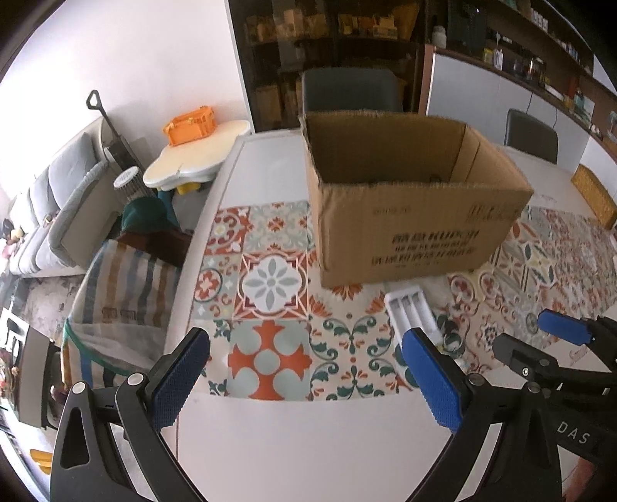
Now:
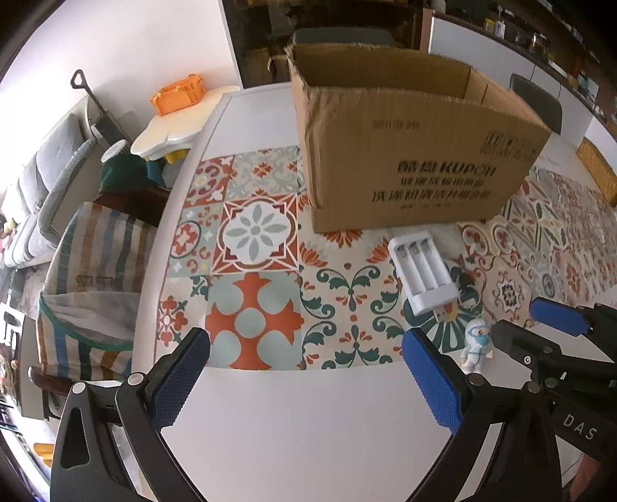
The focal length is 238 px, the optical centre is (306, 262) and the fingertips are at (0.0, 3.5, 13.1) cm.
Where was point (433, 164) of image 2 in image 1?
[422, 234]
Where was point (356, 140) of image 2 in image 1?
[359, 223]
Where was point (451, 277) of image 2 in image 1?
[437, 325]
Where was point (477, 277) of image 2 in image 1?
[462, 322]
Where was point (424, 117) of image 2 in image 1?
[415, 203]
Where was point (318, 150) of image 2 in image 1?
[328, 232]
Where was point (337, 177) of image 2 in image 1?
[342, 249]
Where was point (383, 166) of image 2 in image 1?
[380, 240]
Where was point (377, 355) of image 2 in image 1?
[372, 389]
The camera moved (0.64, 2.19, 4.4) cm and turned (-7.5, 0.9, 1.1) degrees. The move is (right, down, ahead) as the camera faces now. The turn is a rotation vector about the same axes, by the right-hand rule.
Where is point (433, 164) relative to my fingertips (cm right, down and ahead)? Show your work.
In image 1: (422, 234)
Lens distortion: too large to triangulate
Depth: about 15.1 cm
Right of the camera: about 9.7 cm
Down from the camera: about -7.5 cm
Offset = (right, down, depth) - fingertips = (9.7, -7.5, 15.1) - (0.0, 3.5, 13.1) = (9.7, -11.0, 2.0) cm
Between the fingers? no
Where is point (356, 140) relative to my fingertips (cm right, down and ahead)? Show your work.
In image 1: (359, 223)
Lens distortion: too large to triangulate
Depth: about 13.3 cm
Right of the camera: about 3.2 cm
Down from the camera: about -7.7 cm
Offset = (right, down, depth) - fingertips = (3.2, -7.7, 13.3) - (0.0, 3.5, 13.1) = (3.2, -11.2, 0.2) cm
Between the fingers? no
